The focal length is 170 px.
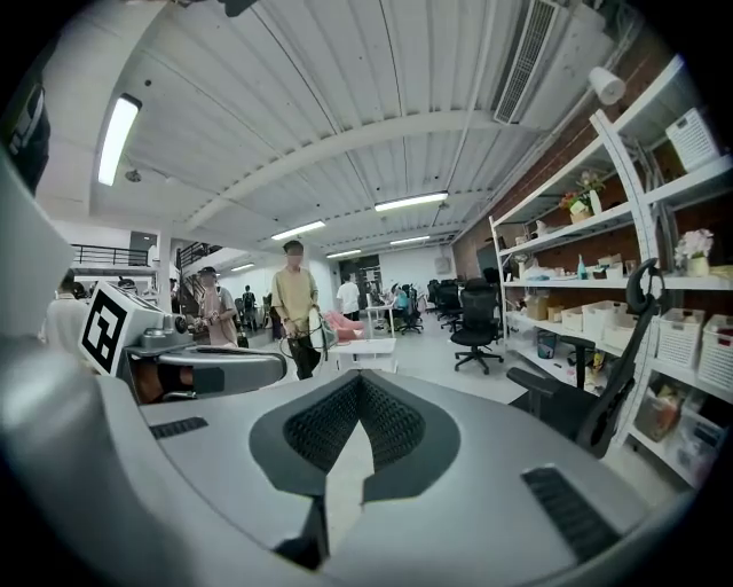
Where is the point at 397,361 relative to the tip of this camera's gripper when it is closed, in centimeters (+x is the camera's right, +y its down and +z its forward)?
(54.9, 109.4, 245.3)

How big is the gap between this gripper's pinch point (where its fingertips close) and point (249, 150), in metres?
2.49

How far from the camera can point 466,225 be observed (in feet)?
14.73

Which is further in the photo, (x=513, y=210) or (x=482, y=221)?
(x=482, y=221)

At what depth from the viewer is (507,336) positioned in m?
2.04

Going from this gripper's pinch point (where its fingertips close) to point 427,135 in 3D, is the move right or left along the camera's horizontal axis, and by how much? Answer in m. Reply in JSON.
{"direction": "right", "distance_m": 0.789}

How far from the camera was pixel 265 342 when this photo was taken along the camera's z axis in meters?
4.41

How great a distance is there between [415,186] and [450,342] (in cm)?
295.5

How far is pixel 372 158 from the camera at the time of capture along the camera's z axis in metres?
2.04

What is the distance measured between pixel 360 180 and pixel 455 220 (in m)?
3.64

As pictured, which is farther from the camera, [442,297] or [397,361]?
[442,297]

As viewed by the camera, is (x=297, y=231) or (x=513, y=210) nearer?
(x=513, y=210)

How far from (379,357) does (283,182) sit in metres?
2.82

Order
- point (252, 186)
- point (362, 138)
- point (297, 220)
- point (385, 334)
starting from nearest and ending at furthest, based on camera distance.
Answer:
point (362, 138), point (252, 186), point (297, 220), point (385, 334)

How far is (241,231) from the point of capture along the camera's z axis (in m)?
3.42

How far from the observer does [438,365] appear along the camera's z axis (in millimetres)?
2222

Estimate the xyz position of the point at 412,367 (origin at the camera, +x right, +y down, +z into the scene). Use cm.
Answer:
(70.6, 112.6, 229.1)

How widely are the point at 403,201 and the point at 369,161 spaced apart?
0.84 meters

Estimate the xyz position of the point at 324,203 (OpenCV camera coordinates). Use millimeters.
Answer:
(-740, -1631, 3094)

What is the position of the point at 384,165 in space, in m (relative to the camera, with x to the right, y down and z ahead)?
(0.304, -1.778, 2.196)

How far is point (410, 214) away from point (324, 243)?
296.2cm

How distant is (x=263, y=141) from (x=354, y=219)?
8.492 ft

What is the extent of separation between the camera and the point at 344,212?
11.781 feet

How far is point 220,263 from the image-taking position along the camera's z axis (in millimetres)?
4814

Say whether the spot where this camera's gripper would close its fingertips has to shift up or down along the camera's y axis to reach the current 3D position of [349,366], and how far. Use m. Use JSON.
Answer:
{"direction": "down", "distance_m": 1.068}

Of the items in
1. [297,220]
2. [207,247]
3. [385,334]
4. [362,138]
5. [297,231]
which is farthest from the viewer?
[207,247]

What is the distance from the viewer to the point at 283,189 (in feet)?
7.92
